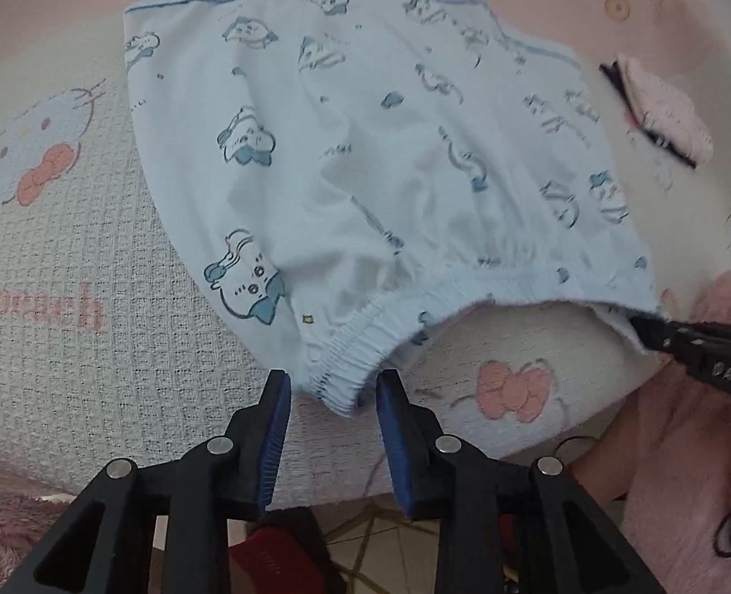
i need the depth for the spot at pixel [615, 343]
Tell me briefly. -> About 17.0 cm.
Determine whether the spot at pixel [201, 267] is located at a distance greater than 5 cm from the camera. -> Yes
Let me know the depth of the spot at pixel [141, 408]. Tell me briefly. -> Approximately 11.6 cm.
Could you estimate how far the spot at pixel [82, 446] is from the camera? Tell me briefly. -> About 10.2 cm.
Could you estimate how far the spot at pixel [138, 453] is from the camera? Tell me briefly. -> The spot at pixel [138, 453] sits about 11.1 cm away.
